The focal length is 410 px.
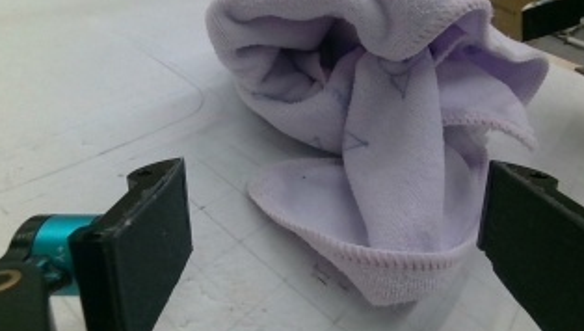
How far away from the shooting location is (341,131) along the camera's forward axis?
18.8cm

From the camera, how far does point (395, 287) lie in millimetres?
135

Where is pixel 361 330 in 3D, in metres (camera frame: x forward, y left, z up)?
(0.138, -0.024, -0.056)

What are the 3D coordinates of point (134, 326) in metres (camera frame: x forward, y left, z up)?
(0.071, 0.027, -0.028)

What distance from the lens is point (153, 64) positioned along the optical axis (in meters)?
0.260

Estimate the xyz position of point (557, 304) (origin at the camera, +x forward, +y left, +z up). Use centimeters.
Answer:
(7.0, -4.6, -2.4)

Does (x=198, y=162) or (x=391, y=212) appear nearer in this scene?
(x=391, y=212)

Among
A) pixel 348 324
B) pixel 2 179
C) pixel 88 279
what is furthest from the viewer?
pixel 2 179

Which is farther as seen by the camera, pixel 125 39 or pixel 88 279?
pixel 125 39

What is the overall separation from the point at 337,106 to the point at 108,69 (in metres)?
0.150

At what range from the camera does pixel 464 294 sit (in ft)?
0.514

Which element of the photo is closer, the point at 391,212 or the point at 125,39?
the point at 391,212

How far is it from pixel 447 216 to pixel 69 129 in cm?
18.0

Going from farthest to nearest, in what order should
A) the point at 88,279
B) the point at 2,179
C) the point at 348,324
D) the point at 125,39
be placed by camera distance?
the point at 125,39 → the point at 2,179 → the point at 348,324 → the point at 88,279

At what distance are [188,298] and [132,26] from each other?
0.235 meters

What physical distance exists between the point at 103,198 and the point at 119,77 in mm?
104

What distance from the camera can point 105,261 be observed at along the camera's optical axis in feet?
0.211

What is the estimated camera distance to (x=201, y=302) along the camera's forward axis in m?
0.137

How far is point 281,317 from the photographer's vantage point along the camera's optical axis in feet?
0.450

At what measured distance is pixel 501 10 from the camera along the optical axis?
2404mm

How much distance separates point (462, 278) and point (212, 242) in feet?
0.332

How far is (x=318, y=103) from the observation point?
18.4 centimetres

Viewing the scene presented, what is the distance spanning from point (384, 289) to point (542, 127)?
0.716 ft
